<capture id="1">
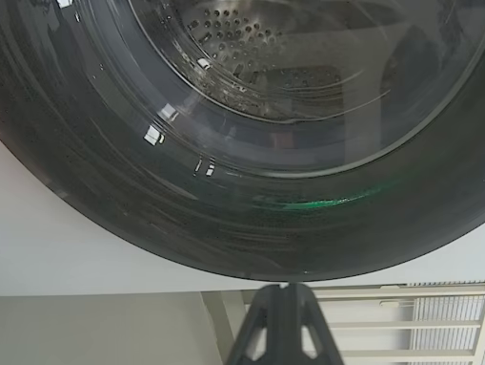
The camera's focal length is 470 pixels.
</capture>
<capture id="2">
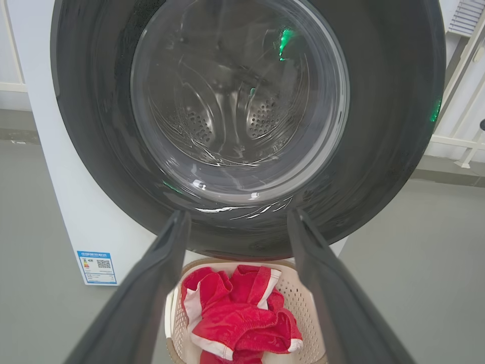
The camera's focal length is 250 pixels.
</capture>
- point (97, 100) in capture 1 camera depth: 390 mm
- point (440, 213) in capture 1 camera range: 385 mm
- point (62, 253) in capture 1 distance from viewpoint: 521 mm
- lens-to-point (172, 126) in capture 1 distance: 435 mm
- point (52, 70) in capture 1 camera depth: 375 mm
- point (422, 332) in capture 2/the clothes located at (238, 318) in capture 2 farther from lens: point (422, 332) in capture 2
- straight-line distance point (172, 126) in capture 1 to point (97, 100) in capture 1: 70 mm
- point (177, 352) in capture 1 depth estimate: 1417 mm
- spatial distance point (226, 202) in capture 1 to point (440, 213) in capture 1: 186 mm
